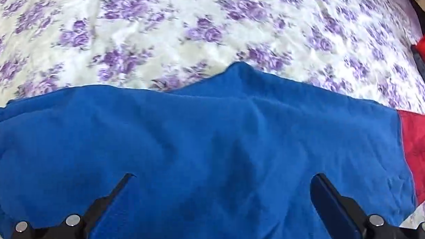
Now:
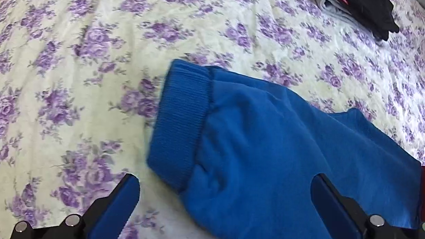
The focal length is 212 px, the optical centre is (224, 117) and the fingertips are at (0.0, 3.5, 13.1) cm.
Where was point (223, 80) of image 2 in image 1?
[7, 118]
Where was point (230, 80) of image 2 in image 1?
[15, 114]
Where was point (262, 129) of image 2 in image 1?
[47, 156]
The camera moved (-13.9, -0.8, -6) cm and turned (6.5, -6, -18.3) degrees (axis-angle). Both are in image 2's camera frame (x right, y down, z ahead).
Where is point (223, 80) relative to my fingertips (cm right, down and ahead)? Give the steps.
Same point in image 1: (7, 118)
Lens distortion: too large to triangulate
Depth ≈ 16.9 cm
Right of the camera = (x - centre x) · depth / focal length = (223 - 224) · 16.9 / 212 = -0.1 cm
Down from the camera = (y - centre y) · depth / focal length = (80 - 117) · 16.9 / 212 = -2.9 cm
From the fingertips = (right, down, depth) - fingertips = (-0.1, -2.9, 16.9) - (0.0, 3.5, 13.1) = (-0.1, -6.4, 3.8) cm
Would the fingertips close on that exact spot? no
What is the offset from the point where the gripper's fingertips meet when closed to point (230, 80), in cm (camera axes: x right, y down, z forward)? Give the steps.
Same point in image 1: (15, 114)
Lens distortion: too large to triangulate
Depth ≈ 17.3 cm
Right of the camera = (x - centre x) · depth / focal length = (230 - 224) · 17.3 / 212 = 0.5 cm
Down from the camera = (y - centre y) · depth / focal length = (80 - 117) · 17.3 / 212 = -3.0 cm
From the fingertips = (right, down, depth) - fingertips = (0.5, -3.0, 17.3) - (0.0, 3.5, 13.1) = (0.5, -6.5, 4.2) cm
Would the fingertips close on that exact spot? no
